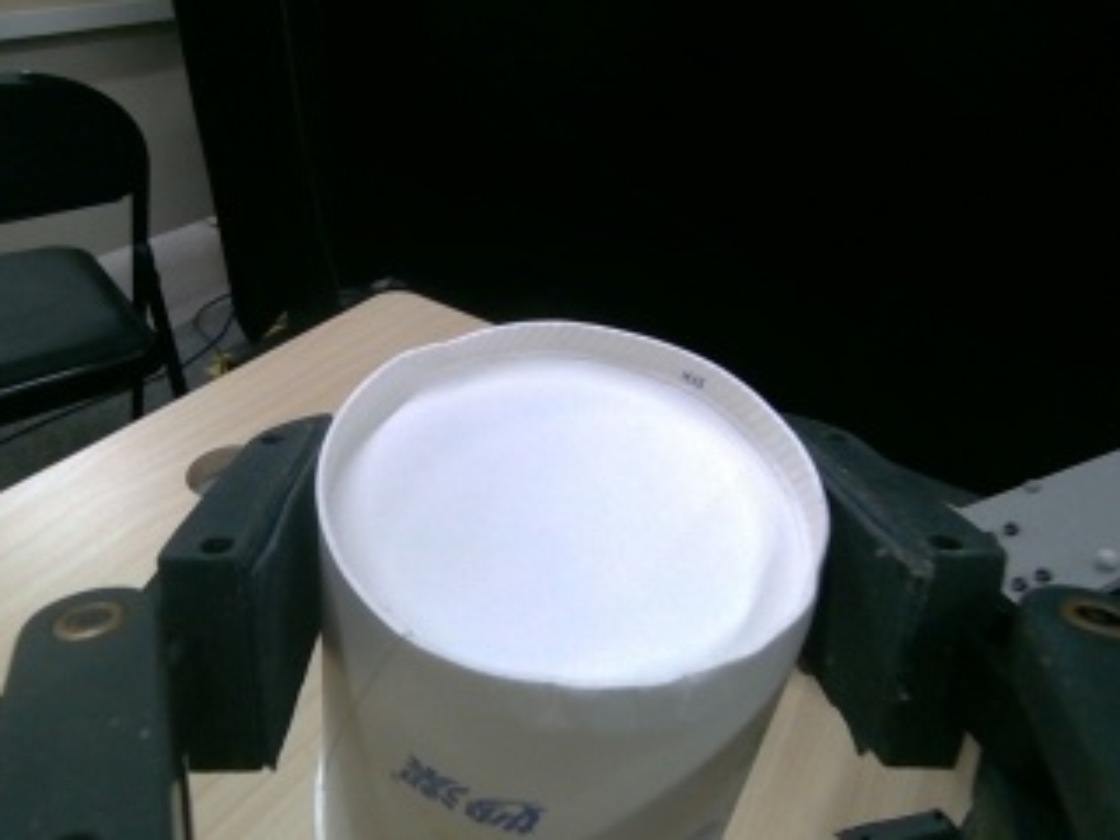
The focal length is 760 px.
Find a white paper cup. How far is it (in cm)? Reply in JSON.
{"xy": [572, 512], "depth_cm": 8.3}
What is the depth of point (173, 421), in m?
0.487
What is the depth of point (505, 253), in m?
1.096
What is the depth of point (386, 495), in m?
0.084
